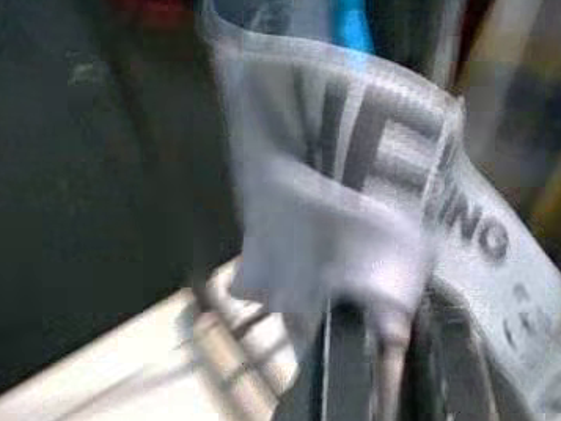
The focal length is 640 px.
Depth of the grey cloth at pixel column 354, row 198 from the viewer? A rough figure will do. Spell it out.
Four inches
